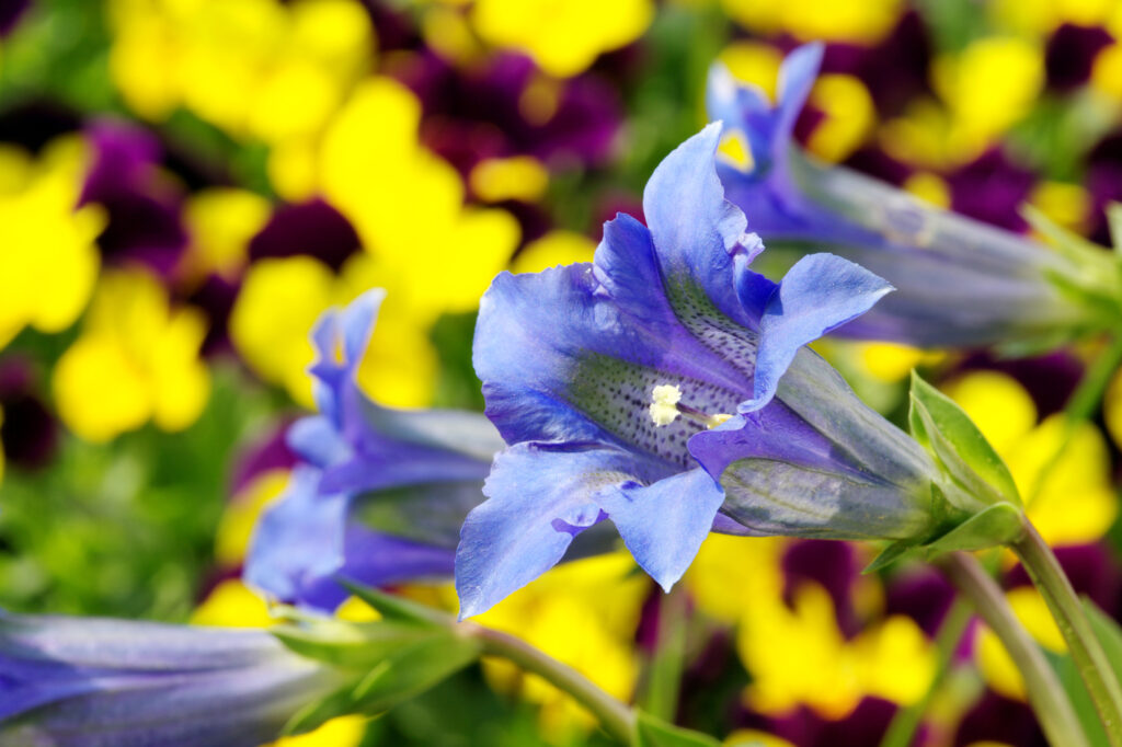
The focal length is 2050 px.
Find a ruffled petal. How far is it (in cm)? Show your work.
Position in the image: (531, 515)
Endpoints: (458, 592), (604, 446)
Size in the image = sqrt((604 - 458)**2 + (592 - 446)**2) = 206 px
Real size ~ 2.0 cm
Distance = focal length * real size / size in the image = 2050 * 2.0 / 206 = 19.9 cm
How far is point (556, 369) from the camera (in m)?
0.212
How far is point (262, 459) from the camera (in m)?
0.358
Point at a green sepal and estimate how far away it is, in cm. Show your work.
Position in the image: (390, 680)
Endpoints: (283, 732), (476, 640)
Size in the image = sqrt((476 - 283)**2 + (732 - 640)**2) = 214 px
Real size ~ 2.6 cm
Distance = focal length * real size / size in the image = 2050 * 2.6 / 214 = 24.9 cm
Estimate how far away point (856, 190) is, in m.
0.291
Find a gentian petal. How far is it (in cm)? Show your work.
Position in the image: (695, 221)
Endpoints: (684, 142), (726, 315)
Size in the image = sqrt((726 - 684)**2 + (315 - 142)**2) = 178 px
Real size ~ 1.8 cm
Distance = focal length * real size / size in the image = 2050 * 1.8 / 178 = 20.7 cm
